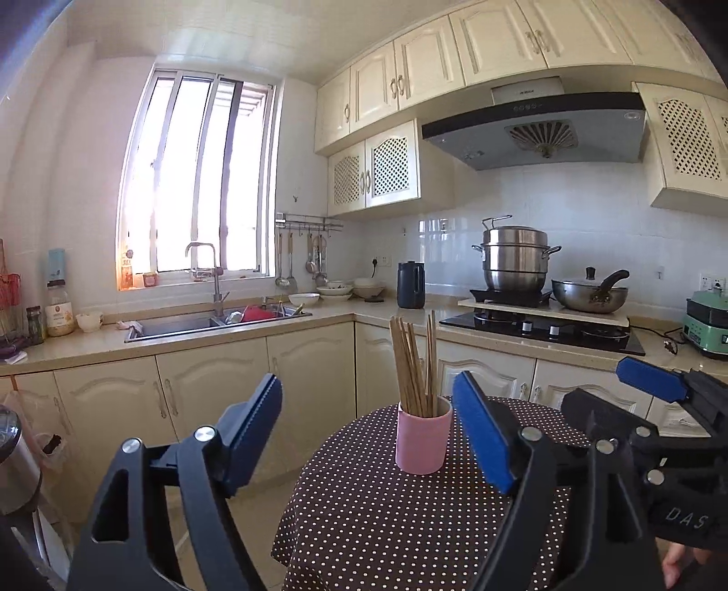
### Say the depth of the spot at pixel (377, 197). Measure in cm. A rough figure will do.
About 149 cm

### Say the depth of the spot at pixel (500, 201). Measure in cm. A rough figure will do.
About 128 cm

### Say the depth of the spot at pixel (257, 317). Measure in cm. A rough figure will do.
About 124 cm

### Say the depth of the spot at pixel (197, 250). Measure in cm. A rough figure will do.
About 135 cm

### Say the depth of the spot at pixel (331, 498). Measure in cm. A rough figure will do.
About 33 cm

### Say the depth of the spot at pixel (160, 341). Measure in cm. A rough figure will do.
About 75 cm

